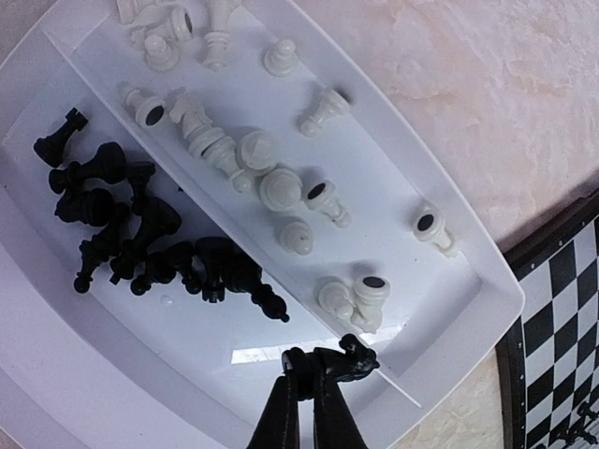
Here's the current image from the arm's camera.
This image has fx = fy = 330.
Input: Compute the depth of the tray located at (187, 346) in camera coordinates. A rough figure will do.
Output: 15 centimetres
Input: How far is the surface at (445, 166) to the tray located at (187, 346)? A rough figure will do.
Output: 17 centimetres
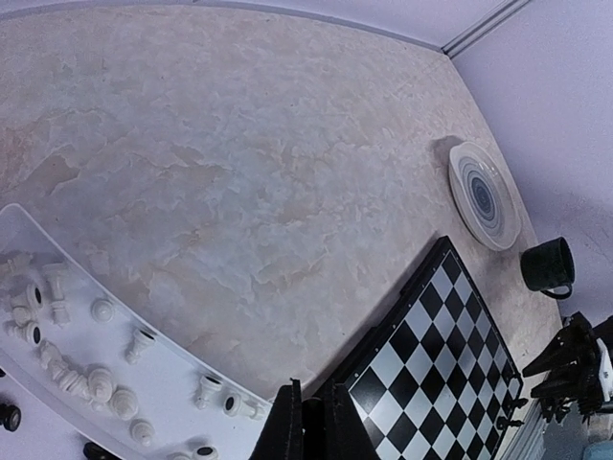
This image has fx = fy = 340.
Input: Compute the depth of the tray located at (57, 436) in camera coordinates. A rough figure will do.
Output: 15 centimetres
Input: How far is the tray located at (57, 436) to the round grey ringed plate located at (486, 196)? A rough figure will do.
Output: 61 centimetres
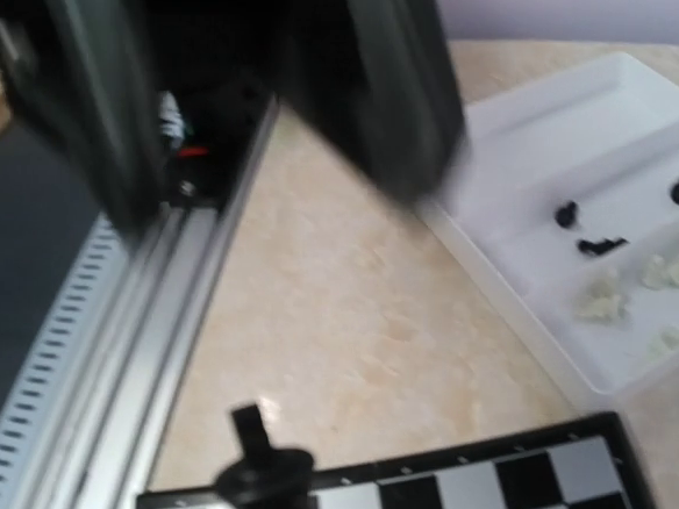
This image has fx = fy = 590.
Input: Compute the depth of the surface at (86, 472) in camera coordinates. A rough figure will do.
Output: 35 centimetres
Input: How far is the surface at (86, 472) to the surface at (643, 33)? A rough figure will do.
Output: 69 centimetres
